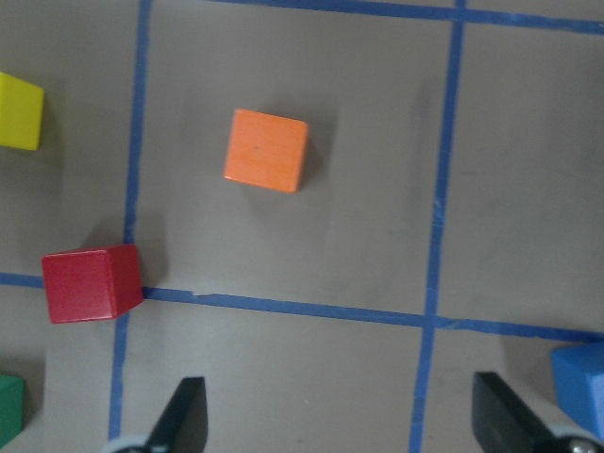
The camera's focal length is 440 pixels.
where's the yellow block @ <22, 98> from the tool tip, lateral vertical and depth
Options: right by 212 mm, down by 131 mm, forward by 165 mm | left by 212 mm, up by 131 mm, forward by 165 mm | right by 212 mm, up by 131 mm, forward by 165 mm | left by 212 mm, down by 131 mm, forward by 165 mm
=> left by 212 mm, up by 131 mm, forward by 165 mm
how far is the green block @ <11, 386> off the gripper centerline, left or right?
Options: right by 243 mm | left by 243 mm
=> left by 243 mm
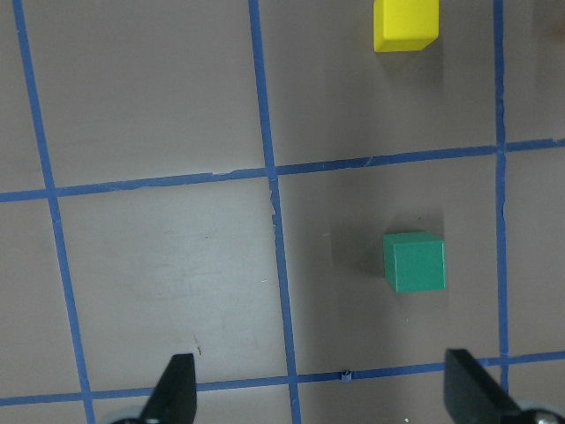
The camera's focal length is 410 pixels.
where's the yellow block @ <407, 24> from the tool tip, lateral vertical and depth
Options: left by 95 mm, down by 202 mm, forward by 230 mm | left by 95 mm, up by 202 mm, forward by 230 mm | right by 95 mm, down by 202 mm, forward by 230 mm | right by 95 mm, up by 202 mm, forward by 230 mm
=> right by 95 mm, up by 202 mm, forward by 230 mm
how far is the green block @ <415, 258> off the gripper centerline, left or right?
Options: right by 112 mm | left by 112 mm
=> right by 112 mm
